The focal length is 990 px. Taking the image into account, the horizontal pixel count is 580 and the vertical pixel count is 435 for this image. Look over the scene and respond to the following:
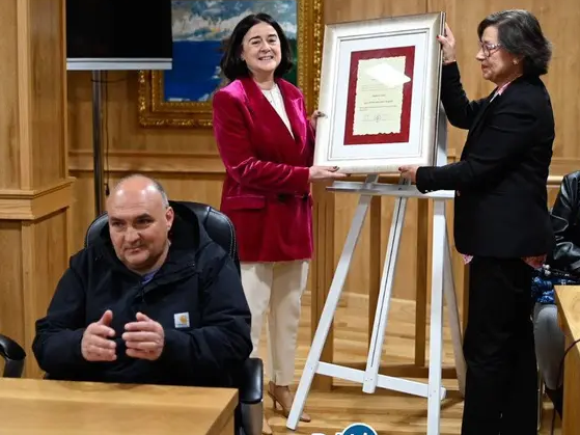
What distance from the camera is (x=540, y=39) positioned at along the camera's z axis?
2924 millimetres

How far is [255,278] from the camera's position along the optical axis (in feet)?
11.7

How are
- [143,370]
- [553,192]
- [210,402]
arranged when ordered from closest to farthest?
[210,402], [143,370], [553,192]

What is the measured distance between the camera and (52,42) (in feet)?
11.9

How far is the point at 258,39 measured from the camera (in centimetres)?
346

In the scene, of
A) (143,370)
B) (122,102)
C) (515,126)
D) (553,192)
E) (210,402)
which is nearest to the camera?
(210,402)

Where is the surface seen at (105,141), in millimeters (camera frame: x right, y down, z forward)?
(-1053, -433, 5721)

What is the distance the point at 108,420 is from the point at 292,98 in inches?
78.4

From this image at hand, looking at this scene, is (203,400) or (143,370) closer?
(203,400)

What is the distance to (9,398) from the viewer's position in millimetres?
1942

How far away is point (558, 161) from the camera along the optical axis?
528 centimetres

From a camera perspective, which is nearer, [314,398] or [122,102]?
[314,398]

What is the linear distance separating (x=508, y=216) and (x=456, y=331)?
0.80 m

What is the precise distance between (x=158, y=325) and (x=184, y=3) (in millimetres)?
3664

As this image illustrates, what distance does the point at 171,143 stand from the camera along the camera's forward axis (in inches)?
223

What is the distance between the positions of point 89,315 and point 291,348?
1446 mm

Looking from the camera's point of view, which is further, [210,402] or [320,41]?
[320,41]

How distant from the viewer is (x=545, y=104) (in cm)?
291

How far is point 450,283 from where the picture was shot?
11.6ft

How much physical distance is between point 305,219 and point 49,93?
1025 mm

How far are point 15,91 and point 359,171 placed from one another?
3.96 ft

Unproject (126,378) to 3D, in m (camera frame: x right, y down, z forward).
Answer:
(-0.37, 0.37, 2.31)

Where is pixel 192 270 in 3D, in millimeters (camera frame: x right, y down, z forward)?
(-230, 125, 2363)
